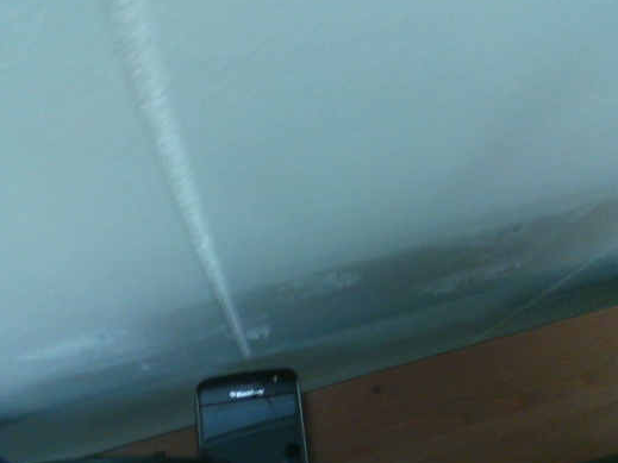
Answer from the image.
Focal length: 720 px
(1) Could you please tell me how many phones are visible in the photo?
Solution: There is one phone visible.
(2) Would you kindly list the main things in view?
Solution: A dark phone, a brown wooden surface and a pale wall with a light strip running down it are in view.
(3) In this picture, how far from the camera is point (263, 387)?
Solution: 40 centimetres.
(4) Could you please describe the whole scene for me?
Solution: A dark phone is at the bottom of the photo, partly cut off by the lower edge, beside a brown wooden surface. Behind it is a pale bluish wall with a light strip running down it and worn, patchy marks along its lower part. The picture is rather dim and slightly blurry.
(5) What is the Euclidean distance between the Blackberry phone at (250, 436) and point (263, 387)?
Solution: 3 centimetres.
